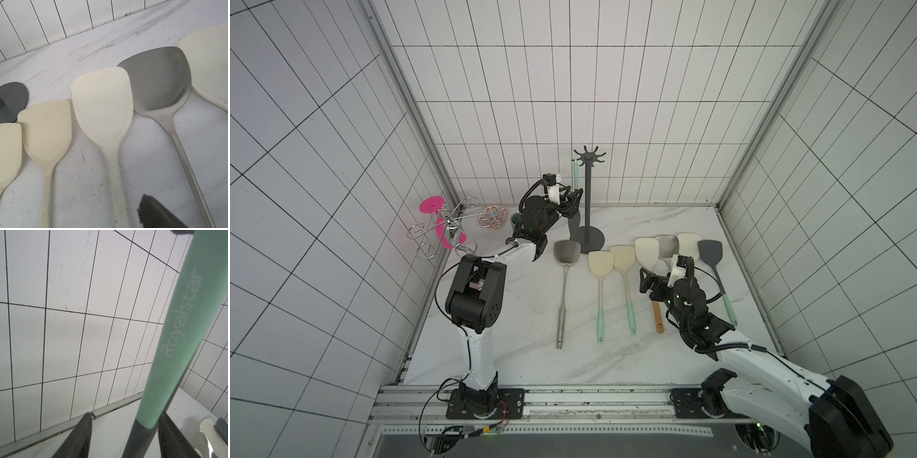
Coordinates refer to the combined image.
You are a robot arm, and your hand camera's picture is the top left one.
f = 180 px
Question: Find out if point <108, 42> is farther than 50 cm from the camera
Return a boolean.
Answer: false

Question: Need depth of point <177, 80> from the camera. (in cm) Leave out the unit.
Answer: 28.7

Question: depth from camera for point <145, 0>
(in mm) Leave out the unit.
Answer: 469

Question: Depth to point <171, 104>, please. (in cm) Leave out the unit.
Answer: 28.6

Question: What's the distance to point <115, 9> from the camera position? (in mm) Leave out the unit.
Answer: 466

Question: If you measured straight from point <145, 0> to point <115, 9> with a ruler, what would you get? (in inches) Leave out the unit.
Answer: 2.8

